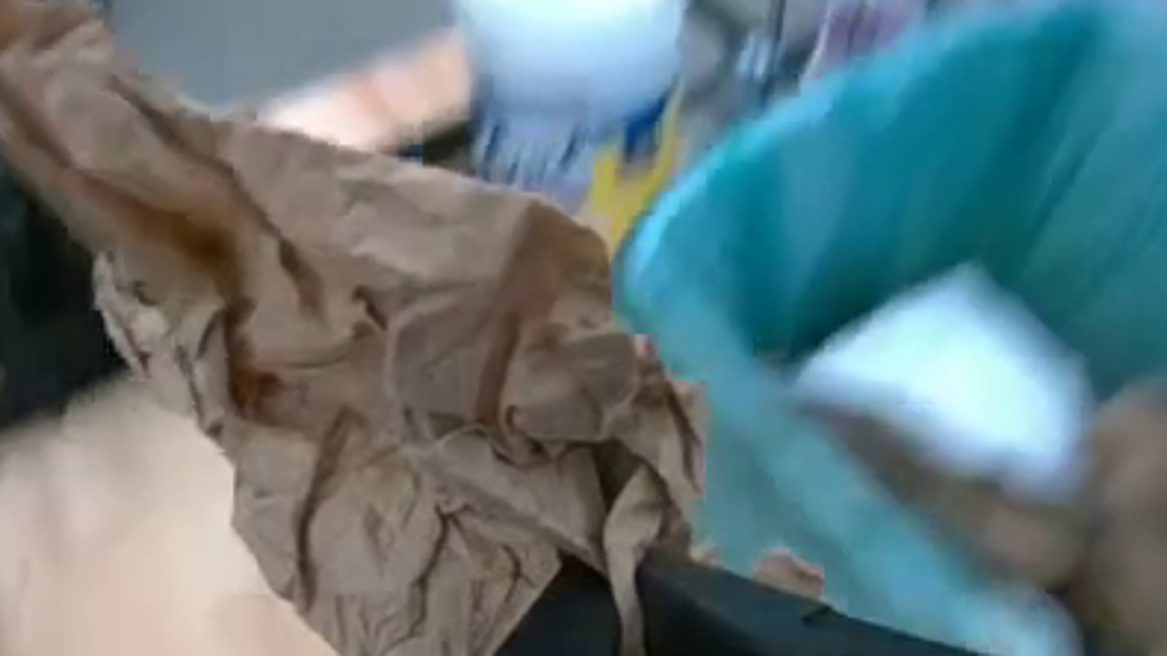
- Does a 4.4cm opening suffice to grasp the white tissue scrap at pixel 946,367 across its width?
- no
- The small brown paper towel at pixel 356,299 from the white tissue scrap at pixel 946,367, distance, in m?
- about 0.241m
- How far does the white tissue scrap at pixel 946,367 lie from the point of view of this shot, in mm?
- about 304mm
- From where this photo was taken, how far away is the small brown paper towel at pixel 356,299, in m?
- about 0.121m
